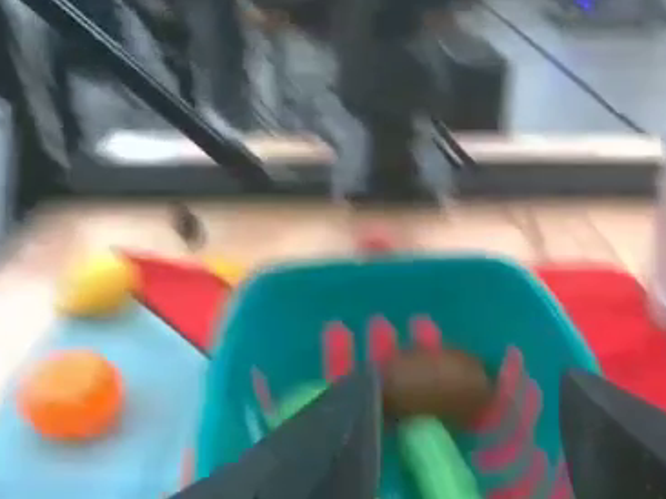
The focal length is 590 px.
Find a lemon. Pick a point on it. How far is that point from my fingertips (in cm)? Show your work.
Where the fingertips would meet: pixel (470, 407), depth ≈ 10.9 cm
Lemon: pixel (99, 281), depth ≈ 42.5 cm
Ahead = object depth - fingertip depth = 42.5 - 10.9 = 31.6 cm
Right of the fingertips ≈ -23.8 cm
Down from the fingertips ≈ -3.7 cm
Total distance = √(ahead² + right² + down²) = √(31.6² + (-23.8)² + (-3.7)²) = 39.7 cm
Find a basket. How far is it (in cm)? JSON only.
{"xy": [322, 317], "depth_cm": 35.1}
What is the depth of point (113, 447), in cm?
33.4
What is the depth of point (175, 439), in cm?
34.0
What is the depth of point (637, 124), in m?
3.19
